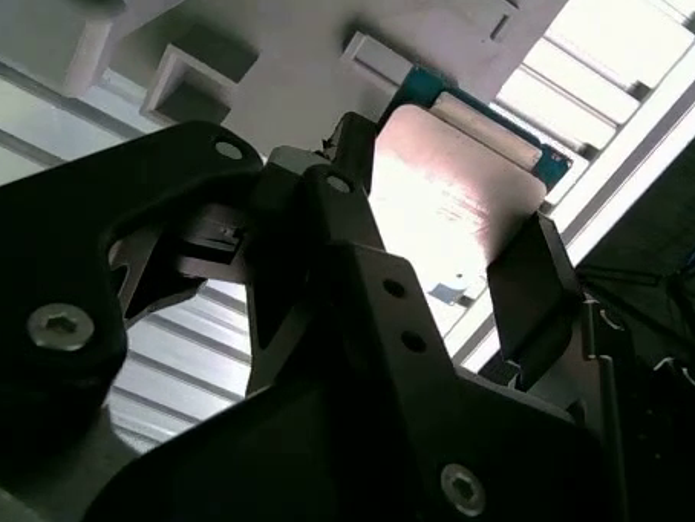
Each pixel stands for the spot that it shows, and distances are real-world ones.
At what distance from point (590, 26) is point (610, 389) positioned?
0.240 meters

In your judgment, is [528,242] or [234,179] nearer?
[234,179]

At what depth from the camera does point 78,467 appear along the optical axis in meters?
0.064

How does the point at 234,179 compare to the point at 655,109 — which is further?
the point at 655,109

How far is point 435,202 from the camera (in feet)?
0.470

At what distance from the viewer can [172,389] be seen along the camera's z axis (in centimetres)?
45.1

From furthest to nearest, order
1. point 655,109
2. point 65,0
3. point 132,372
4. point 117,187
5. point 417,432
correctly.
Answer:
point 132,372, point 655,109, point 65,0, point 117,187, point 417,432

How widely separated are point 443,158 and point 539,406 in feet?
0.219

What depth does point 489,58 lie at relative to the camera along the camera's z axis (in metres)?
0.282

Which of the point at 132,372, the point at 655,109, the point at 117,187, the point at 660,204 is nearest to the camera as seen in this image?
the point at 117,187

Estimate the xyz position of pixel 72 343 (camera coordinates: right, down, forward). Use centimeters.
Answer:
(-2.8, 0.8, 6.5)

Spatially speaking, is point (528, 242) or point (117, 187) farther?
point (528, 242)

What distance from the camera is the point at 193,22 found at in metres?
0.290

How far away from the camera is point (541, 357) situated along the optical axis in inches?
4.78

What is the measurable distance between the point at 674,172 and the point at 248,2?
1.141 m

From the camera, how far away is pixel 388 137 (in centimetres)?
13.5

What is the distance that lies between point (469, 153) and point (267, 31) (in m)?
0.187

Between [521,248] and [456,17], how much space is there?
0.554ft

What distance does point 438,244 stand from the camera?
0.493 ft

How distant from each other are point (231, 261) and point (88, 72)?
3.67 inches

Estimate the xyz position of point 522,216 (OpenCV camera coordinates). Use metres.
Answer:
(0.042, -0.011, 0.144)

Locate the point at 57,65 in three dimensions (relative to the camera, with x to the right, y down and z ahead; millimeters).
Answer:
(-76, -52, 164)

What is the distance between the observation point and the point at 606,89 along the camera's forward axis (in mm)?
292
